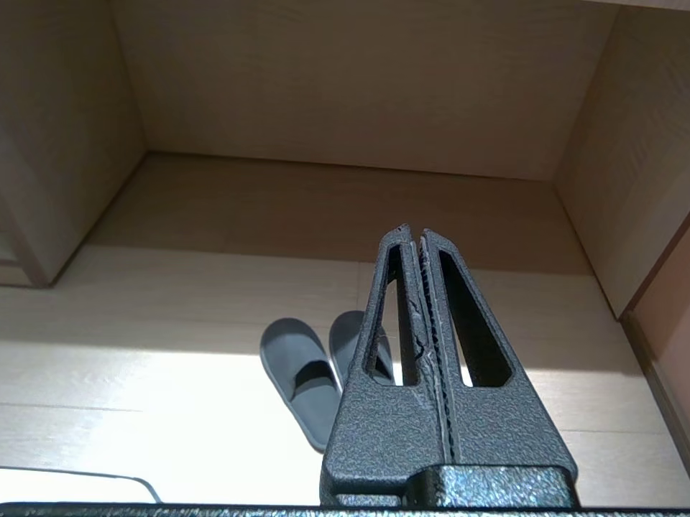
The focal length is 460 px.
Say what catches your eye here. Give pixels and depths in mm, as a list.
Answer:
- slippers (300,388): 804 mm

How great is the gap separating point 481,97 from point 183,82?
2.519 ft

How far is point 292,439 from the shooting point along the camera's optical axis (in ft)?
2.50

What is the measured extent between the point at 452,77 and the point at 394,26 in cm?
19.2

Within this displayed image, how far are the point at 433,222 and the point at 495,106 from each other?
1.215ft

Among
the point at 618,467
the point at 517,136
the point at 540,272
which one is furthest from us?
the point at 517,136

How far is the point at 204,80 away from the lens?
3.965 feet

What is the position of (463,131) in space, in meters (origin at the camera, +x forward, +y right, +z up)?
(1.248, 0.324, 0.350)

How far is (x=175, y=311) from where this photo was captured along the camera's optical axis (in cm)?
94.7

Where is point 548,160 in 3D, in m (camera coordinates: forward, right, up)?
(1.288, 0.585, 0.283)

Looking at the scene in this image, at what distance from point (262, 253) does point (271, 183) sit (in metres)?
0.28

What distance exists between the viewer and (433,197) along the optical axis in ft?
4.12

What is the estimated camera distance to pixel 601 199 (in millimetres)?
1039

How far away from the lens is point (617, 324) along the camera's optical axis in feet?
3.11

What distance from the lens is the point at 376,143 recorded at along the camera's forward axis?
1.29 m

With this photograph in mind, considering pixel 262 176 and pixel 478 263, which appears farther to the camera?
pixel 262 176

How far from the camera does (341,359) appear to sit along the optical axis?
0.84 m

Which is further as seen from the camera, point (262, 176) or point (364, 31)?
point (262, 176)
